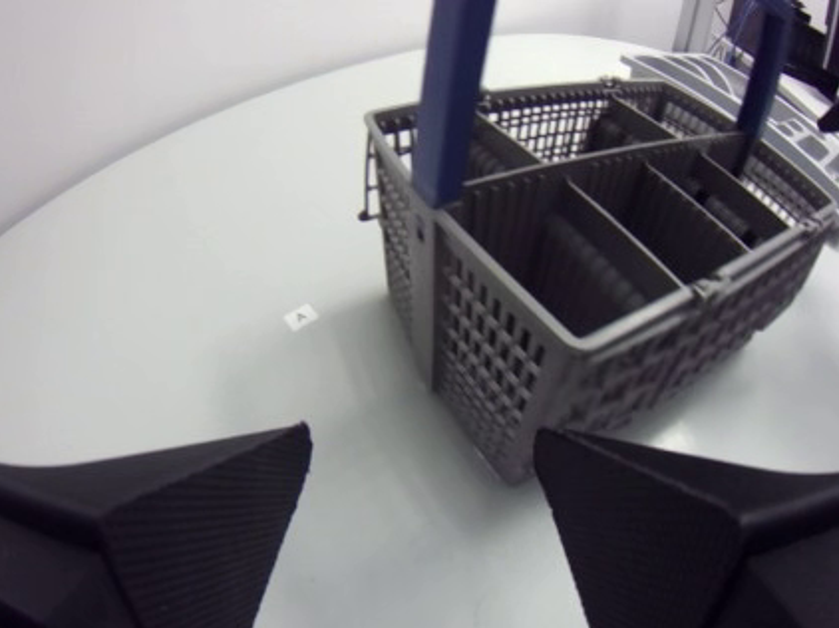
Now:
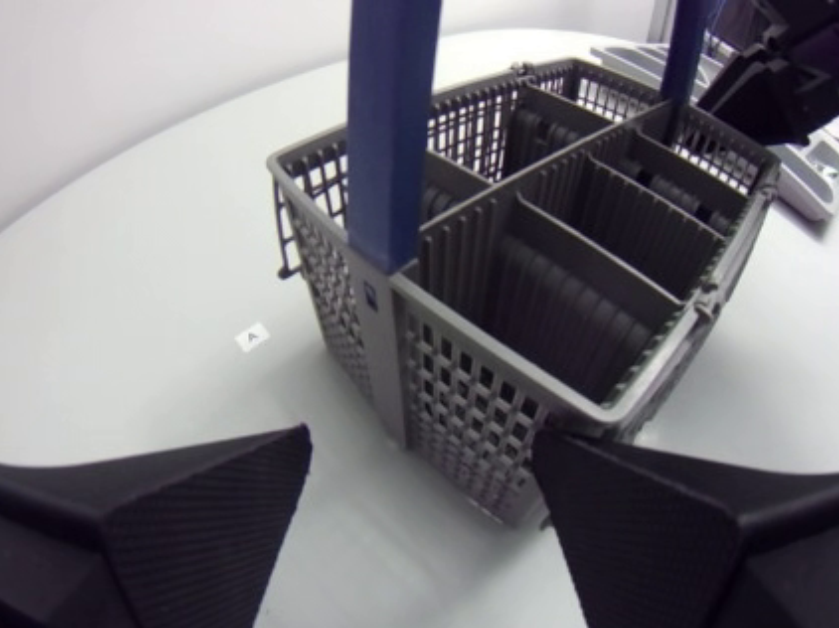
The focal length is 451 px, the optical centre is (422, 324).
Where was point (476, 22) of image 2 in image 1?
[507, 26]
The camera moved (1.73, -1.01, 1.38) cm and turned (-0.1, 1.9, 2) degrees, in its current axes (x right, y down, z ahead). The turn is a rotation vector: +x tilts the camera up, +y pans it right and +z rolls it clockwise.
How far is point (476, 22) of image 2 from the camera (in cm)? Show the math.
Same point in image 1: (507, 26)
Lens distortion: too large to triangulate
Depth ≈ 69.4 cm
